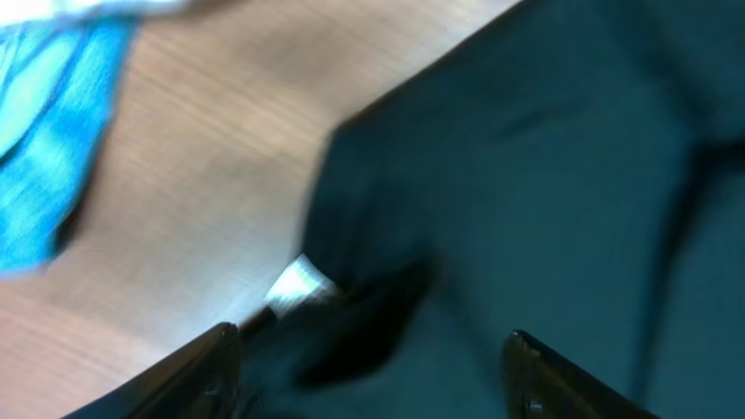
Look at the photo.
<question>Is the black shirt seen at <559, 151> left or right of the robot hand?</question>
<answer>Right, judging by the image.</answer>
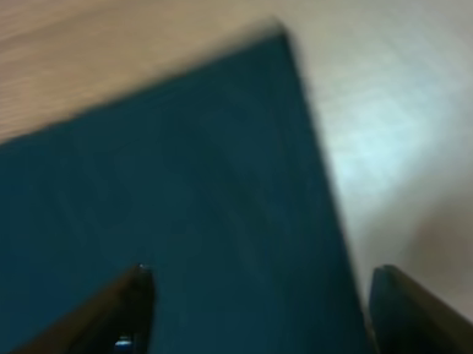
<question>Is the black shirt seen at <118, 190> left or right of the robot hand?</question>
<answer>Left, judging by the image.</answer>
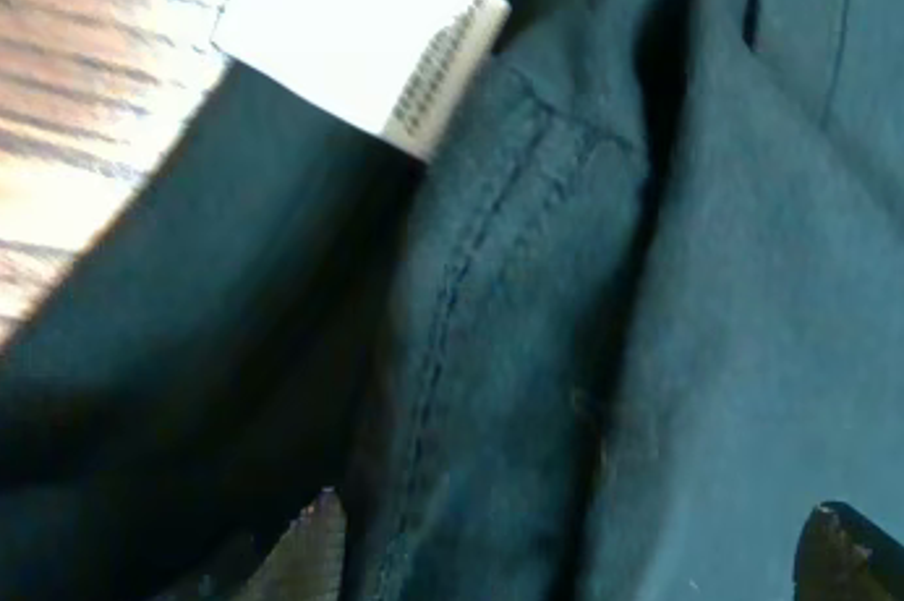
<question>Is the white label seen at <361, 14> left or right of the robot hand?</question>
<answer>Left, judging by the image.</answer>
